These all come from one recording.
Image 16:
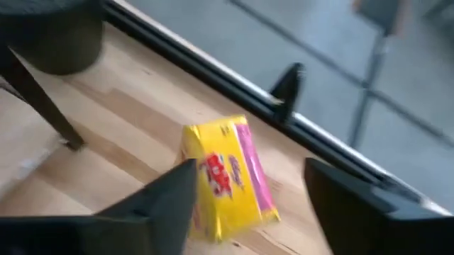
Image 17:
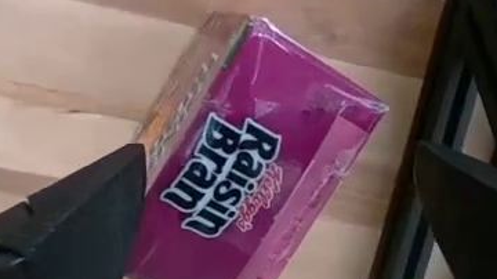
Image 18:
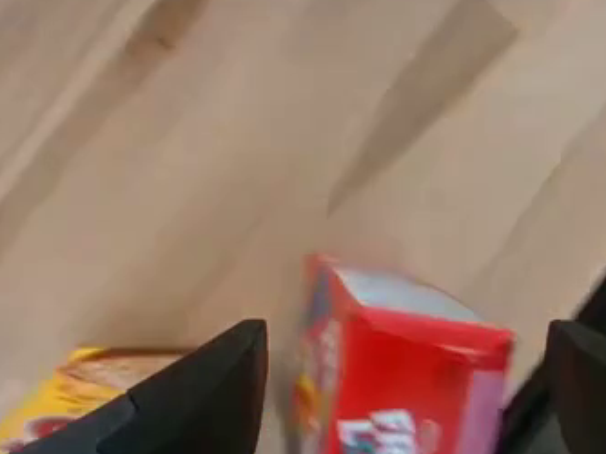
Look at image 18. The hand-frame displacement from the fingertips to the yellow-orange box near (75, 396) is 0.102 m left, 0.054 m down and 0.063 m forward.
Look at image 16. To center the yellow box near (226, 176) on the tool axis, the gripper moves 0.013 m left and 0.014 m down.
